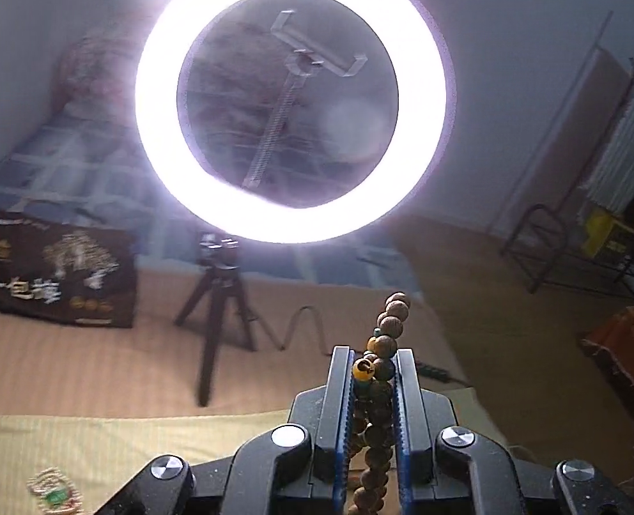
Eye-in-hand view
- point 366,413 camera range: 109 millimetres
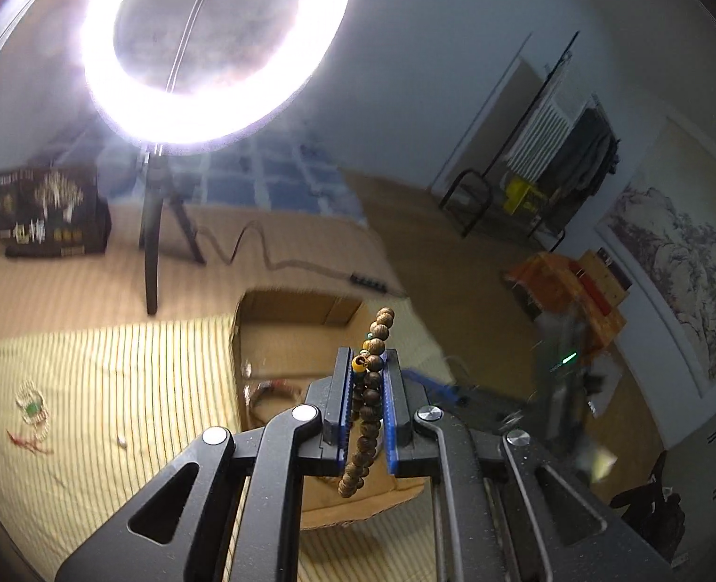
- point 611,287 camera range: 1239 millimetres
